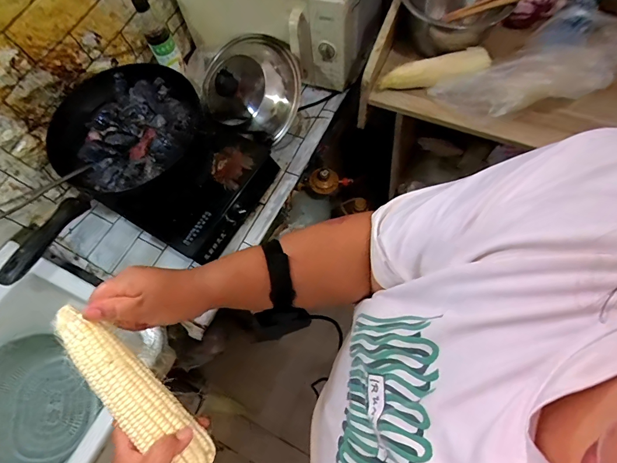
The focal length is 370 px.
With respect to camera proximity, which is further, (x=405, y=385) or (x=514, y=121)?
(x=514, y=121)

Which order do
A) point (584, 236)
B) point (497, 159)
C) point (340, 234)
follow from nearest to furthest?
1. point (584, 236)
2. point (340, 234)
3. point (497, 159)

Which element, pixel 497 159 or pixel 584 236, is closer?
pixel 584 236

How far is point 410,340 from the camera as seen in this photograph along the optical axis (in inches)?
12.09

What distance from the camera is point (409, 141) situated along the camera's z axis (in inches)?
40.78

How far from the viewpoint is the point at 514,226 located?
24.7 cm

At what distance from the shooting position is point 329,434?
426 mm

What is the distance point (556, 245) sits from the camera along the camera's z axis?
222 millimetres

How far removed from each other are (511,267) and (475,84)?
0.503m

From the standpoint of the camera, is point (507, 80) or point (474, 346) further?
point (507, 80)

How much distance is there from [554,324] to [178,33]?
1049 mm

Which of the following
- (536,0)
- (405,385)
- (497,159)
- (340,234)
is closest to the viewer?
(405,385)

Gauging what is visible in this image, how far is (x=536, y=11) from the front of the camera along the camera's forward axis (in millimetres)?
719

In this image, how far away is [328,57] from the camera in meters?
0.809

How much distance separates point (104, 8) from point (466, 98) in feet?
2.406

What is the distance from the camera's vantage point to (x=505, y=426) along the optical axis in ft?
0.697

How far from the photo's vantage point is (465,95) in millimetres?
645

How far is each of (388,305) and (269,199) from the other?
0.507 metres

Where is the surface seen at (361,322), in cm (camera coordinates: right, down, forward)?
(5.7, 9.8, 39.8)

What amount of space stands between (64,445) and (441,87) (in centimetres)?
99.4

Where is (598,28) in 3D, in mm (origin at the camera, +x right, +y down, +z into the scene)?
(531, -371, 676)

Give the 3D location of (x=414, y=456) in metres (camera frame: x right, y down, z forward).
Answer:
(0.079, 0.166, 0.272)

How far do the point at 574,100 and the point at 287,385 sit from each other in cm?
121.4
